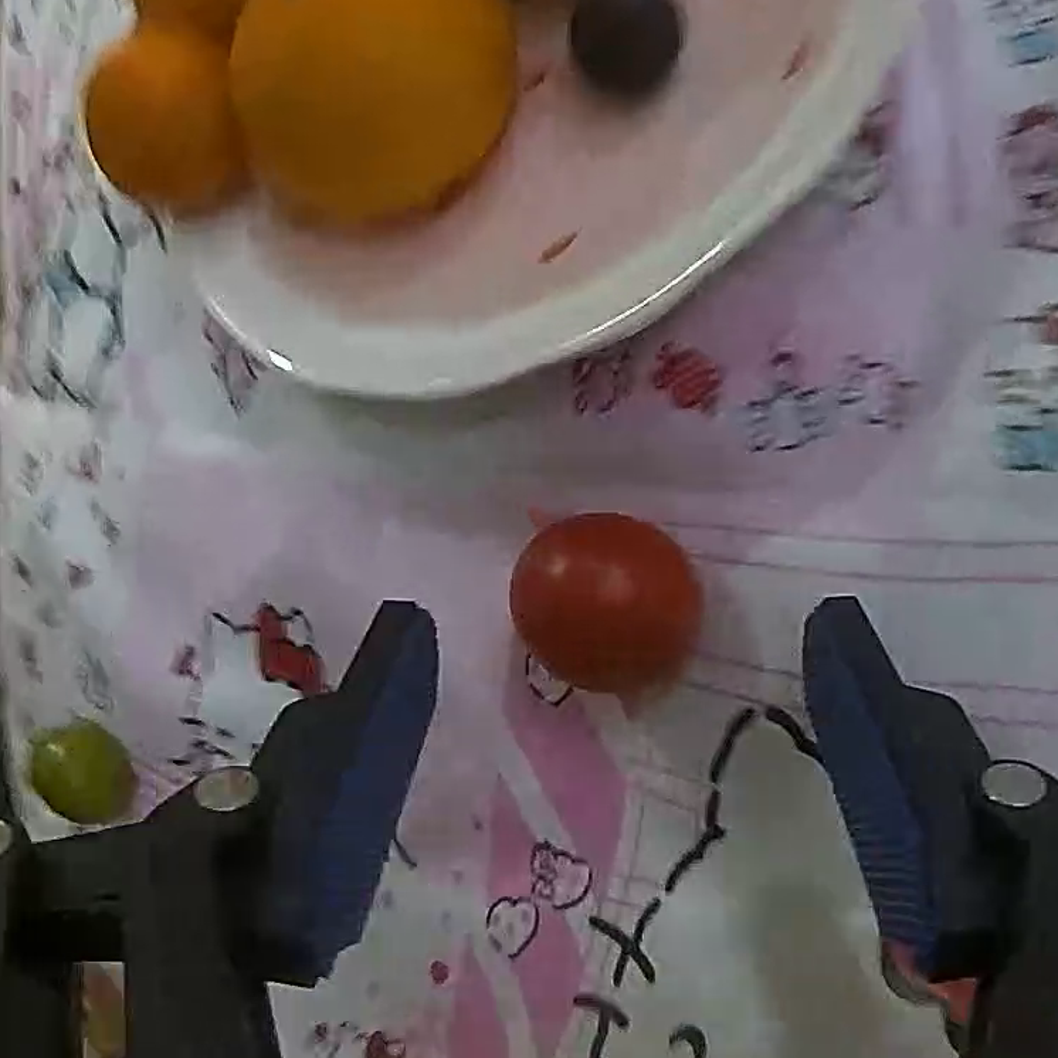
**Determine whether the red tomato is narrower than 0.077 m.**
yes

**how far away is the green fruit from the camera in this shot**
0.185 m

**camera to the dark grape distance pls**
0.156 m

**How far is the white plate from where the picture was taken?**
0.130 m

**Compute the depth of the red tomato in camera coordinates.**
0.138 m

